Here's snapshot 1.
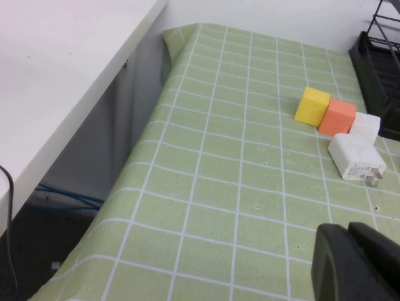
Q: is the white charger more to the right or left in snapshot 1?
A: Right.
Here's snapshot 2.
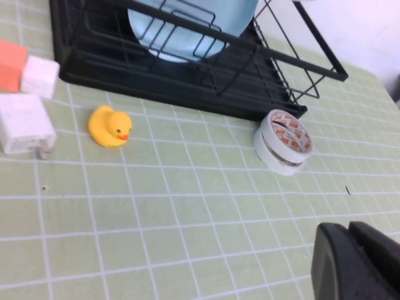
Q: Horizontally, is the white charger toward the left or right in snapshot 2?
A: Left.
